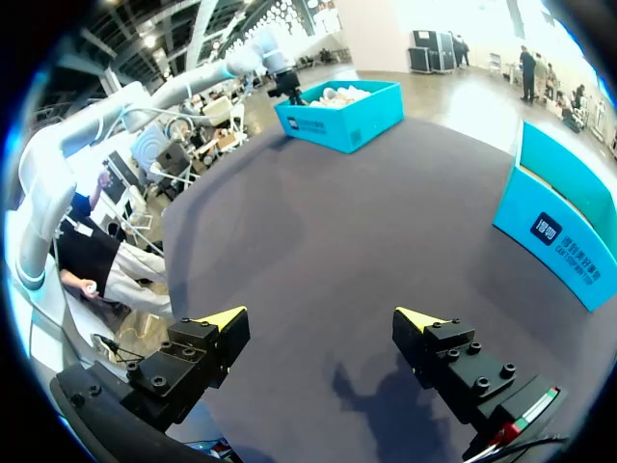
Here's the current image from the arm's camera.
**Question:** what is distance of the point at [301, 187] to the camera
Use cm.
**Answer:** ~50.5 centimetres.

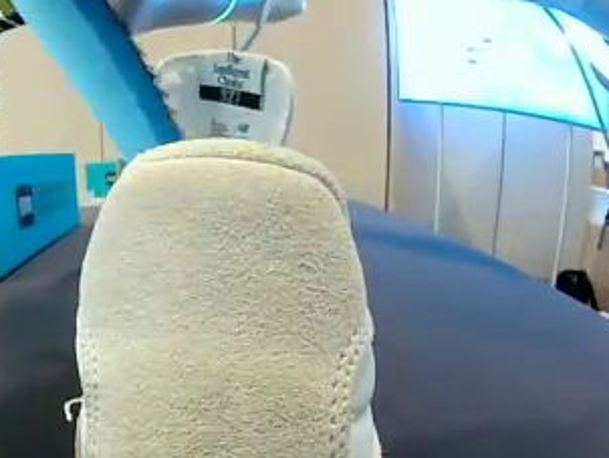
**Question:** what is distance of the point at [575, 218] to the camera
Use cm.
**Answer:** ~252.3 centimetres.

